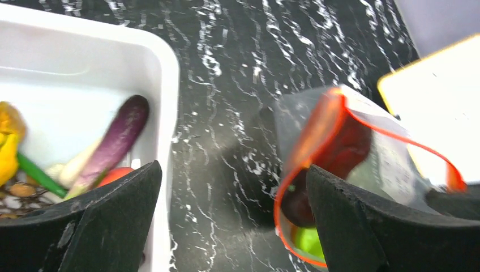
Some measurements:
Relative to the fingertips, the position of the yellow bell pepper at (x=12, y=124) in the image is higher.
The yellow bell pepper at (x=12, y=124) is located 31.5 centimeters from the end effector's fingertips.
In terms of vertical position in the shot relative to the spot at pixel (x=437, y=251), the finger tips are further up.
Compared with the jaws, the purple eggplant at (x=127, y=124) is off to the left.
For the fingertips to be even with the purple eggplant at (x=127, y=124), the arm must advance 15.1 centimeters.
